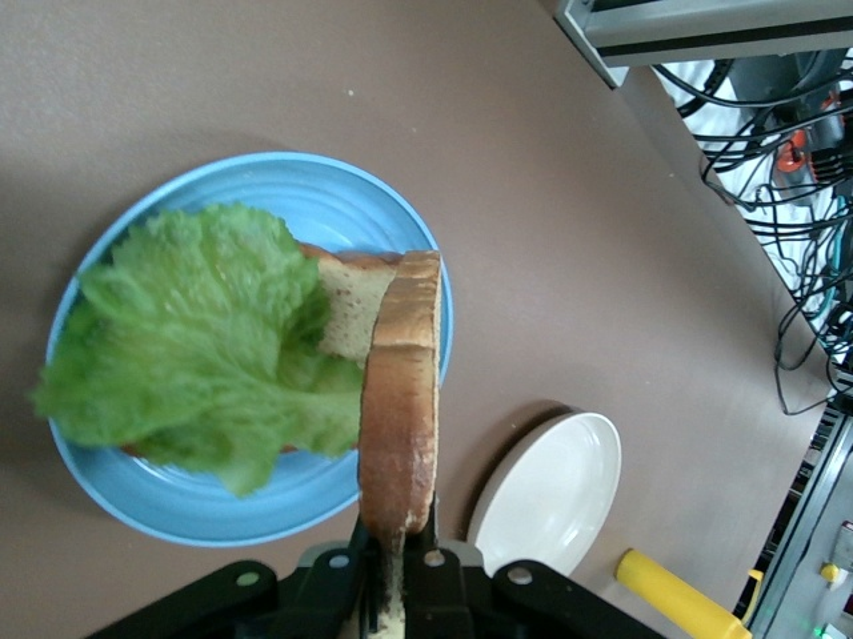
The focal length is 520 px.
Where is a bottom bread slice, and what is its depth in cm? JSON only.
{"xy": [349, 301], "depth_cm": 26.7}
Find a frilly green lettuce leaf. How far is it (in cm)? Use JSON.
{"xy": [199, 340], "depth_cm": 21.2}
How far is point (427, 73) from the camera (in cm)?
28.6
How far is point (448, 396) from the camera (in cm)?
37.5
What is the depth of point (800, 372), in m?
0.963
